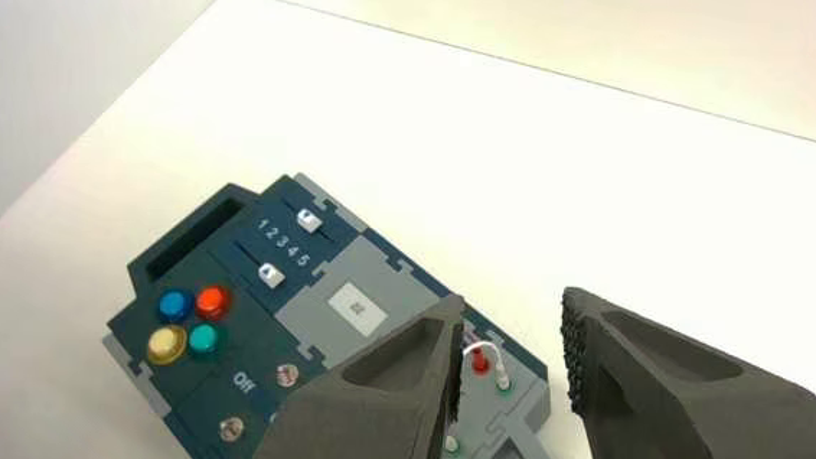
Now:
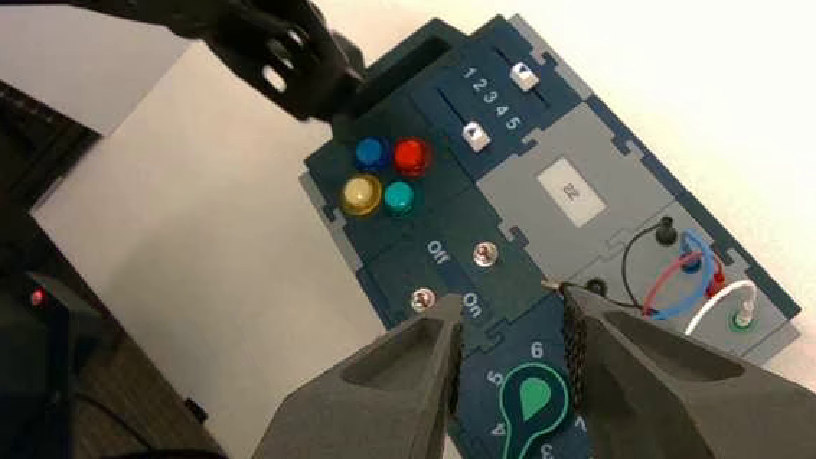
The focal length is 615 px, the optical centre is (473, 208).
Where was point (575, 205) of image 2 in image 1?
[362, 319]
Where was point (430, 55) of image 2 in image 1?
[225, 215]
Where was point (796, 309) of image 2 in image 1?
[543, 367]
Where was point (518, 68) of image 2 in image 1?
[302, 214]
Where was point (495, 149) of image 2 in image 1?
[289, 283]
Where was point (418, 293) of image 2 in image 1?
[227, 424]
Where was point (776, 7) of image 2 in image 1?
[508, 148]
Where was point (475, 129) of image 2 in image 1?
[268, 269]
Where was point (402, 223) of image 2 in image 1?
[208, 362]
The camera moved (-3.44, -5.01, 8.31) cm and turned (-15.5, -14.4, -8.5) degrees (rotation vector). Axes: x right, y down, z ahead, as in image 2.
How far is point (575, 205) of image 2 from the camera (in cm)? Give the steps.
In image 1: (362, 319)
Lens distortion: small
Without the rotation = (362, 319) rotated by (15.5, 14.4, 8.5) degrees = (516, 145)
Shift in y = 145 - 205 = -60 px
Pixels from centre = 145 - 208 = -63 px
Depth = (focal length * move down - pixels from centre * move ahead) / shift = (615 * (-5.01) - (-63) * 8.31) / (-60) = (-3081.15 - (-523.53)) / (-60) = -2557.62 / (-60) = 42.6 cm
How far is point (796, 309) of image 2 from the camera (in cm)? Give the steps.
In image 1: (543, 367)
Lens distortion: small
Without the rotation = (543, 367) rotated by (15.5, 14.4, 8.5) degrees = (689, 222)
Shift in x = 689 - 796 = -107 px
Pixels from centre = 689 - 473 = 216 px
Depth = (focal length * move right - pixels from centre * move ahead) / shift = (615 * (-3.44) - 216 * 8.31) / (-107) = (-2115.6 - 1794.96) / (-107) = -3910.56 / (-107) = 36.5 cm
